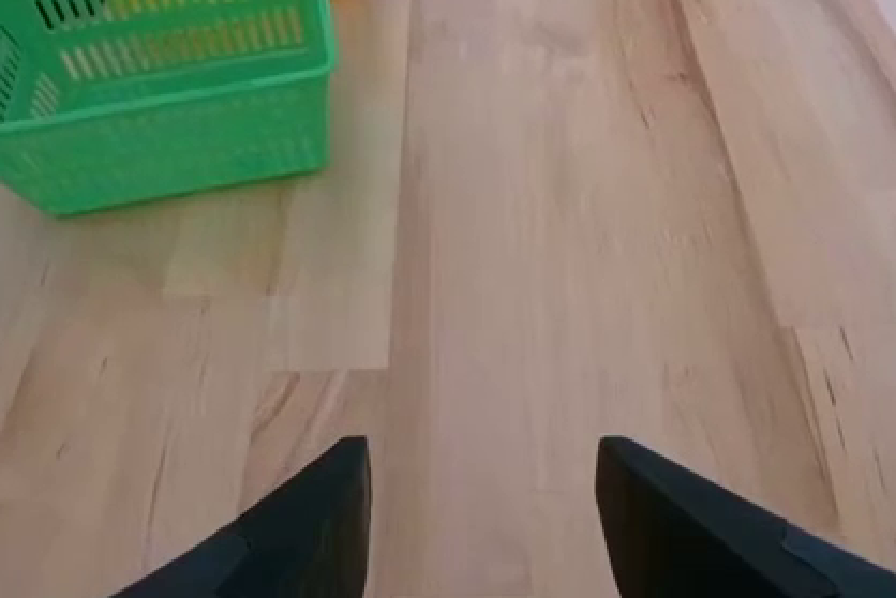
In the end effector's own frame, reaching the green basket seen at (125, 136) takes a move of 12.5 centimetres to the left, 3.7 centimetres up and 17.6 centimetres forward.
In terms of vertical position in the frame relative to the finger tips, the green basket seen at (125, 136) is further up.
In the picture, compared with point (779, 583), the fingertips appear higher.
